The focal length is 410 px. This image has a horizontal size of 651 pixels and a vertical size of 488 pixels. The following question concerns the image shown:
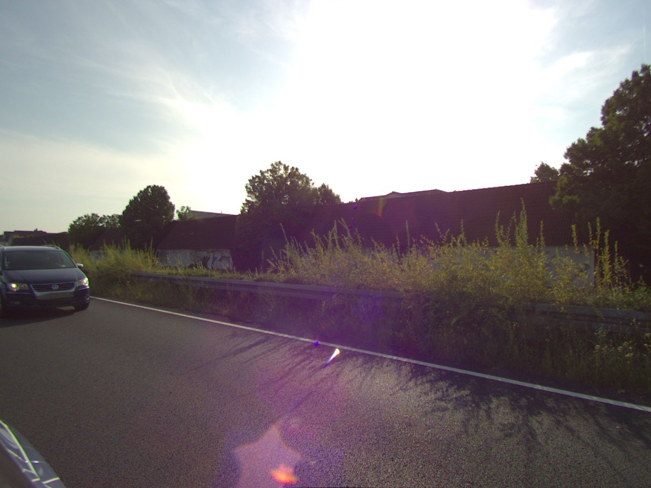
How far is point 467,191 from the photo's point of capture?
2947cm

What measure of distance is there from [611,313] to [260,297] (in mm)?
7411

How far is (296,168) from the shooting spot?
1667 inches

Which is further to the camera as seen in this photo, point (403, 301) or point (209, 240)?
point (209, 240)

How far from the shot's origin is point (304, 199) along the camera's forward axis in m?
37.9

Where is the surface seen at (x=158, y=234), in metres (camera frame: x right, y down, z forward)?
(-24.20, -1.31, 59.98)

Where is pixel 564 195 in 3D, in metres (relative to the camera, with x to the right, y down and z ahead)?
(13.44, -2.66, 22.35)

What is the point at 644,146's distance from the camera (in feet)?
58.4

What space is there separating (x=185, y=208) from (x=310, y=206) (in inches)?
1339

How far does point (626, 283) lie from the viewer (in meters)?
5.22

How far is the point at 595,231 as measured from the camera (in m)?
19.0

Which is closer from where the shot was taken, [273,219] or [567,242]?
[567,242]

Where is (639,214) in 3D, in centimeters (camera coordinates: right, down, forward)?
(1403, -126, 1764)

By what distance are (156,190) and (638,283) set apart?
63.5 m

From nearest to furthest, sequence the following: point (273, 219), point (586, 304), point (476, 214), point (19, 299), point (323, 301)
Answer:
point (586, 304)
point (323, 301)
point (19, 299)
point (476, 214)
point (273, 219)

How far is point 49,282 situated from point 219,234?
128 feet

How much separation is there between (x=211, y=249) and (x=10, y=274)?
38062 mm

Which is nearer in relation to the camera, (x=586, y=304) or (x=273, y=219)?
(x=586, y=304)

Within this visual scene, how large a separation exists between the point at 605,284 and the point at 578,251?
19406 mm

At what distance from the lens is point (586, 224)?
19502mm

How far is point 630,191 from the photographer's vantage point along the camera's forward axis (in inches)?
685

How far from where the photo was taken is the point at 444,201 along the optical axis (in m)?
30.3

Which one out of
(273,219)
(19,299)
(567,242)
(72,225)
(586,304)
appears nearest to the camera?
(586,304)
